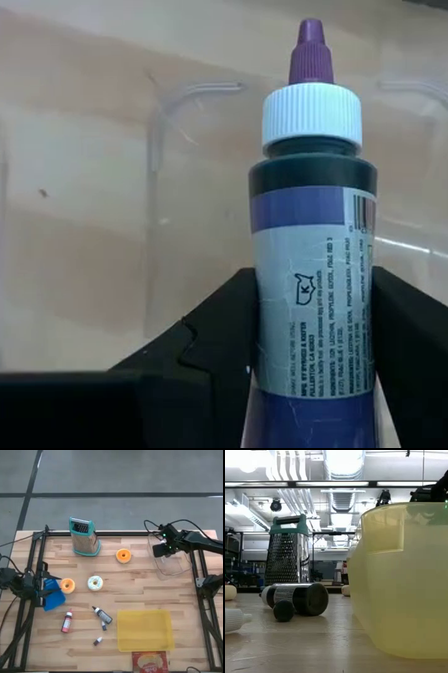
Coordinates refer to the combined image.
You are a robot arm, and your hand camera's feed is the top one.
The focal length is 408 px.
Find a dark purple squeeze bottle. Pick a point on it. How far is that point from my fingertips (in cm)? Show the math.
Where the fingertips would meet: at (318, 291), depth: about 10.9 cm
Dark purple squeeze bottle: at (311, 236), depth: about 8.9 cm
Ahead = object depth - fingertip depth = 8.9 - 10.9 = -2.0 cm
Right of the fingertips: about -0.3 cm
Down from the fingertips: about -1.5 cm
Straight-line distance = sqrt(ahead^2 + right^2 + down^2) = sqrt((-2.0)^2 + (-0.3)^2 + (-1.5)^2) = 2.5 cm
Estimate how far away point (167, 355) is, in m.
0.062
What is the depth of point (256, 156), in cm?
18.5
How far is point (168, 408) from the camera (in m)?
0.041
